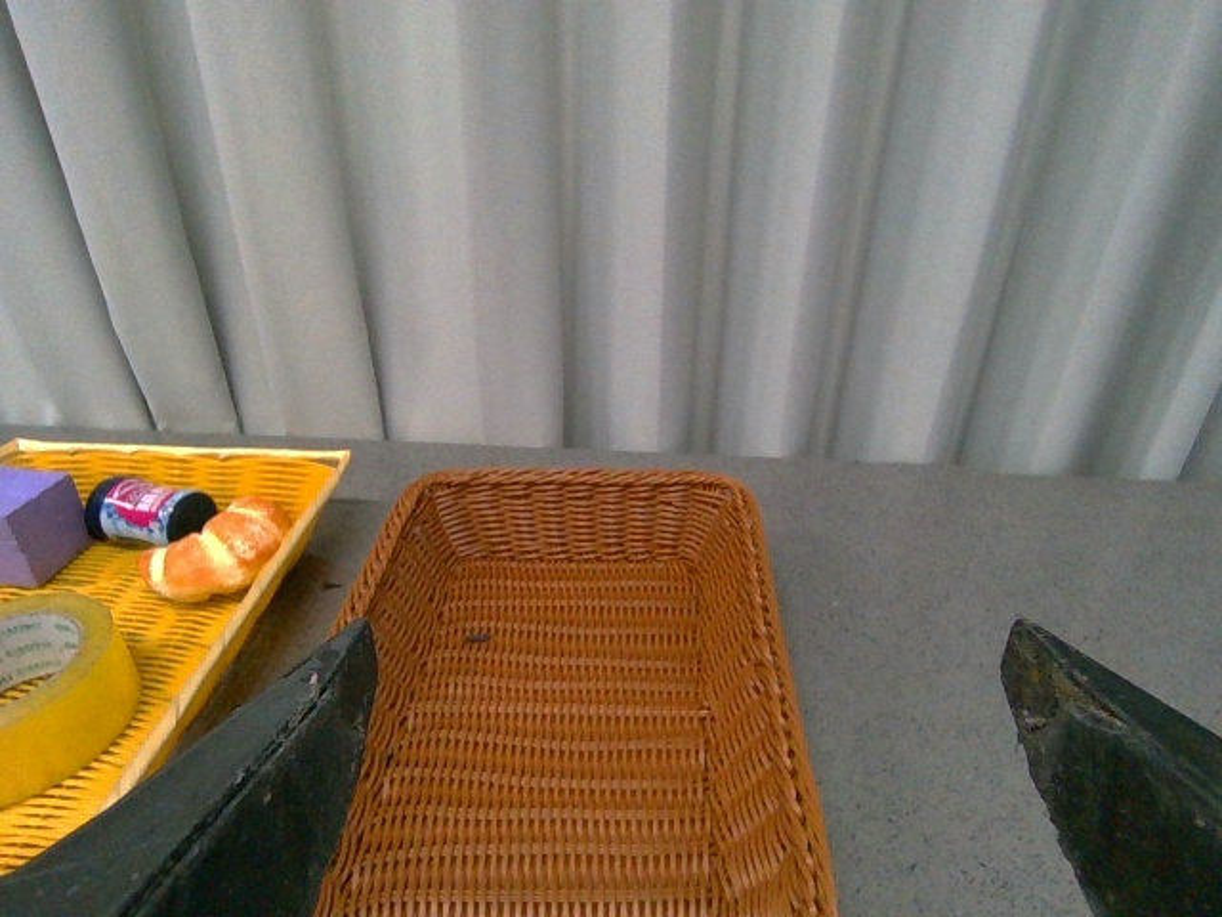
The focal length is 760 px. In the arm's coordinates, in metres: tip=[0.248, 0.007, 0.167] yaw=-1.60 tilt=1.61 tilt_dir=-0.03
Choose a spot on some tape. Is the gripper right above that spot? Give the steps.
Tape: pixel (58, 726)
Where the gripper would land: below the image
Gap right in the image ≈ -0.294 m
Gap up in the image ≈ 0.198 m
Image right, in the arm's axes = (cos(yaw), sin(yaw)) = (cos(-1.60), sin(-1.60)) = (-0.029, -1.000)
Image up, in the arm's axes = (-sin(yaw), cos(yaw)) = (1.000, -0.029)
Move = gap right * image right + gap up * image up = -0.294 * (-0.029, -1.000) + 0.198 * (1.000, -0.029) = (0.207, 0.288) m
Goal = tip + move = (0.248, 0.007) + (0.207, 0.288) = (0.455, 0.295) m
Length of the move = sqrt(0.207^2 + 0.288^2) = 0.355 m
Lined up (within 0.02 m)? 0.355 >= 0.02, so no
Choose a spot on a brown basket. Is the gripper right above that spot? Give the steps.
Brown basket: pixel (587, 746)
Where the gripper would land: below the image
Gap right in the image ≈ -0.026 m
Gap up in the image ≈ 0.212 m
Image right, in the arm's axes = (cos(yaw), sin(yaw)) = (cos(-1.60), sin(-1.60)) = (-0.029, -1.000)
Image up, in the arm's axes = (-sin(yaw), cos(yaw)) = (1.000, -0.029)
Move = gap right * image right + gap up * image up = -0.026 * (-0.029, -1.000) + 0.212 * (1.000, -0.029) = (0.213, 0.020) m
Goal = tip + move = (0.248, 0.007) + (0.213, 0.020) = (0.461, 0.027) m
Length of the move = sqrt(0.213^2 + 0.020^2) = 0.214 m
Lined up (within 0.02 m)? 0.214 >= 0.02, so no
